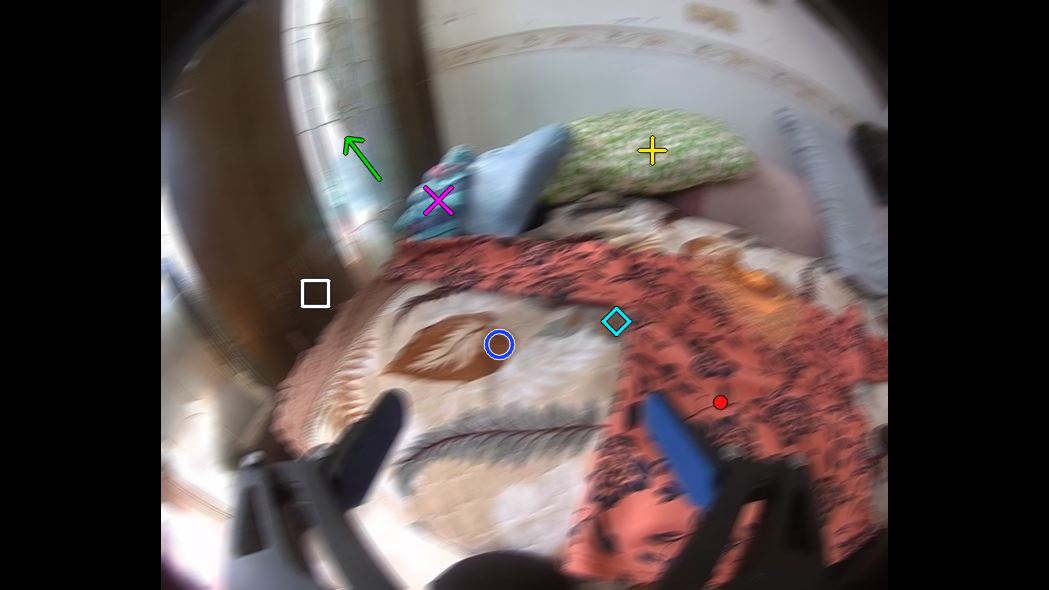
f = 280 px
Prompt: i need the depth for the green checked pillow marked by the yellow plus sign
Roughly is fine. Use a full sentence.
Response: The range from the camera to the green checked pillow marked by the yellow plus sign is 20 inches.

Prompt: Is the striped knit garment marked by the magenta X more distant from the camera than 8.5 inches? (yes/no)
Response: Yes

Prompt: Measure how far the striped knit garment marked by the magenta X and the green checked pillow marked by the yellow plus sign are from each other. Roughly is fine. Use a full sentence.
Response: The segment joining the striped knit garment marked by the magenta X and the green checked pillow marked by the yellow plus sign has a length of 19 inches.

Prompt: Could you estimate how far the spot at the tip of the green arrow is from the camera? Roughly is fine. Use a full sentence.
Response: The spot at the tip of the green arrow appears at a camera distance of 24 inches.

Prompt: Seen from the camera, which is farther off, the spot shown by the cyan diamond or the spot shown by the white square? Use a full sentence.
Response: Out of the spot shown by the cyan diamond and the spot shown by the white square, the one further from the camera is the spot shown by the white square.

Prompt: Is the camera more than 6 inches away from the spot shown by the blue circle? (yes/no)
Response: Yes

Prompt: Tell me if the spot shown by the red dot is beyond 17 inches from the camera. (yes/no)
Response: No

